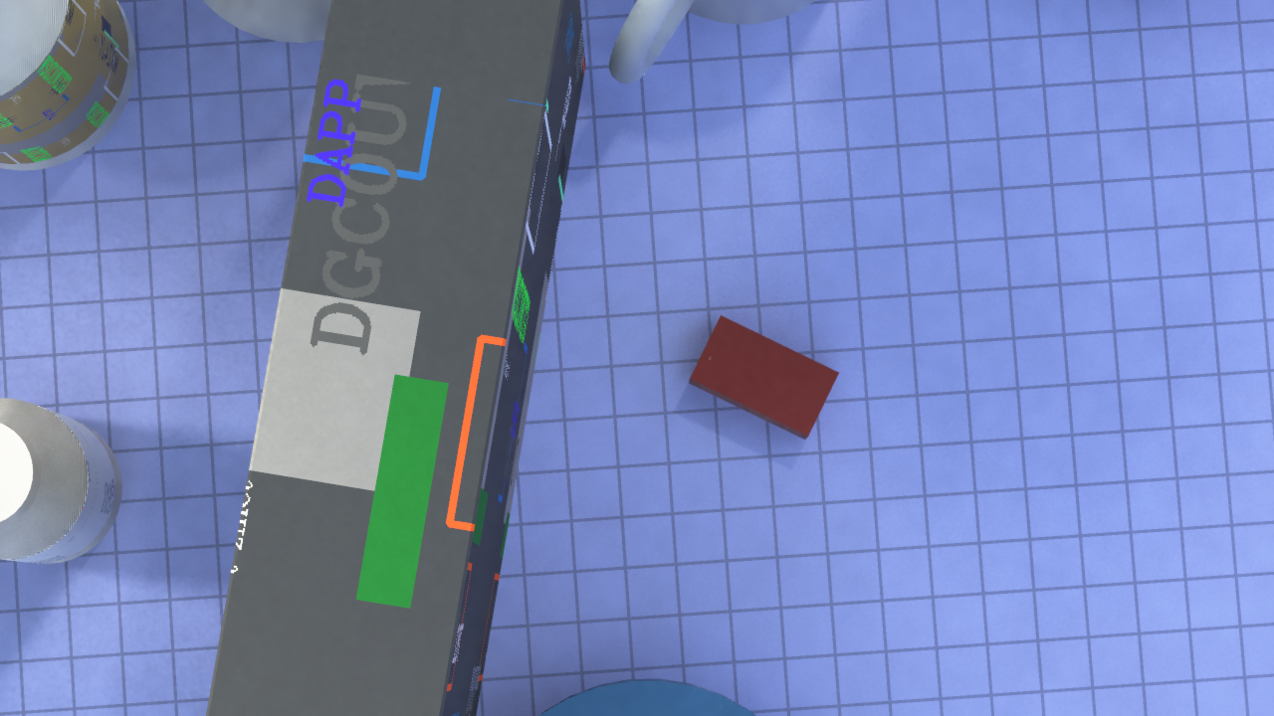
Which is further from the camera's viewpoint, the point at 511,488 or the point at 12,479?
the point at 511,488

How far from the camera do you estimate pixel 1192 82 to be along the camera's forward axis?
1.054 metres

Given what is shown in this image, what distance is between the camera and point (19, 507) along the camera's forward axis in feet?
3.062

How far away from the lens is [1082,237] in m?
1.050

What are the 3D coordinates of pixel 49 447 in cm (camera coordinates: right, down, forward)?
(-16.7, 2.5, 95.7)

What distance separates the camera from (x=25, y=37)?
0.906m

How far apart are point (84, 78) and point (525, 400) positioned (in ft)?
0.532

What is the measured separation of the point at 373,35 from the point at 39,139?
0.611ft

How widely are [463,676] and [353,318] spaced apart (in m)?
0.120

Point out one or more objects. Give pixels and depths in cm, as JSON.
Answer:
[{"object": "block", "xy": [763, 377], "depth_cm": 102.7}]

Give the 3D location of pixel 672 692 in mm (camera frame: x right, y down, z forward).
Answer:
(10, 99, 991)

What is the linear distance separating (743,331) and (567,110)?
0.095 metres

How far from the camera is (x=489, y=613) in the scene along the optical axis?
101.0 centimetres

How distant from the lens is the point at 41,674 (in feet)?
3.409

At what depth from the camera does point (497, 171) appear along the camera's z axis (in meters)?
0.853

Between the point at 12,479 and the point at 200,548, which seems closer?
the point at 12,479

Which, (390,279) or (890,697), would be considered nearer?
(390,279)

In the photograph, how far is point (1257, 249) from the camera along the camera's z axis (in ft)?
3.444
